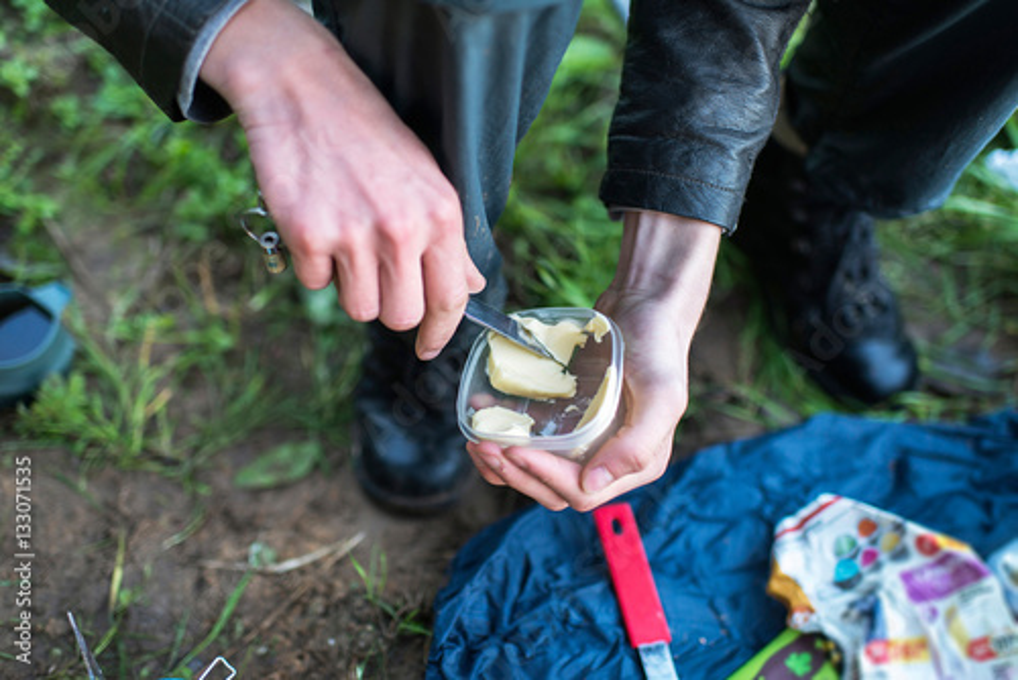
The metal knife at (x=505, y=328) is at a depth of 61 centimetres.
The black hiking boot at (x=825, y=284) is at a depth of 88 centimetres.
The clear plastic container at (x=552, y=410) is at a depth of 62 centimetres.
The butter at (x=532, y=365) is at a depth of 62 centimetres.
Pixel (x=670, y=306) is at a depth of 62 centimetres.
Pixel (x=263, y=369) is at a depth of 88 centimetres.
